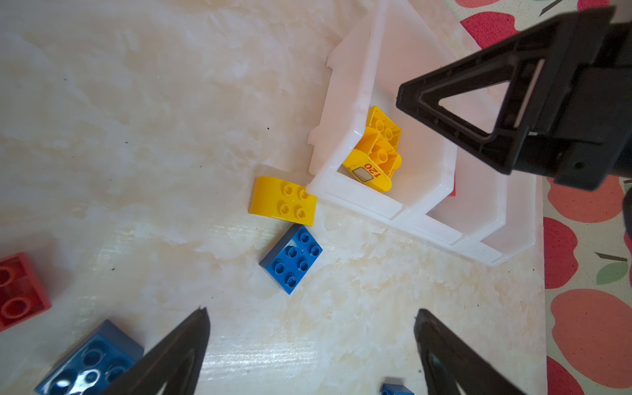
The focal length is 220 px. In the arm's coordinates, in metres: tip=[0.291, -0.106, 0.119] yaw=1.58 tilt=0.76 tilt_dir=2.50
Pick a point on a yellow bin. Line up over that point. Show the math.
Yellow bin: pixel (338, 137)
Where the gripper would land: (244, 271)
Gap right in the image ≈ 0.057 m
Gap up in the image ≈ 0.102 m
Image right, in the arm's axes = (cos(yaw), sin(yaw)) = (cos(1.58), sin(1.58)) = (-0.009, 1.000)
Image up, in the arm's axes = (-sin(yaw), cos(yaw)) = (-1.000, -0.009)
Move = gap right × image right + gap up × image up = 0.057 × (-0.009, 1.000) + 0.102 × (-1.000, -0.009) = (-0.103, 0.056) m
Goal = tip + move = (0.291, -0.106) + (-0.103, 0.056) = (0.188, -0.050) m
Length of the move = √((-0.103)² + 0.056²) = 0.117 m
Lined up already (within 0.02 m)? 0.117 ≥ 0.02, so no
